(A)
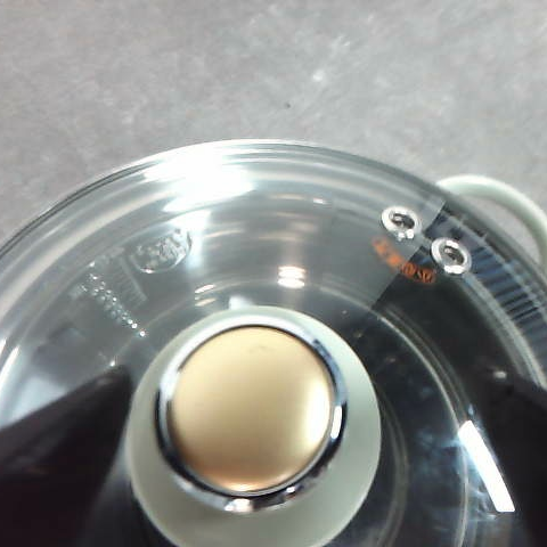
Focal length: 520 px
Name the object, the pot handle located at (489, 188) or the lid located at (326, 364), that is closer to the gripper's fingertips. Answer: lid
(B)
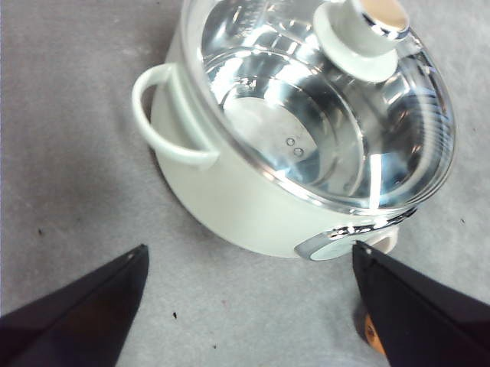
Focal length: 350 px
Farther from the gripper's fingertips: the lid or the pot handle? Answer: lid
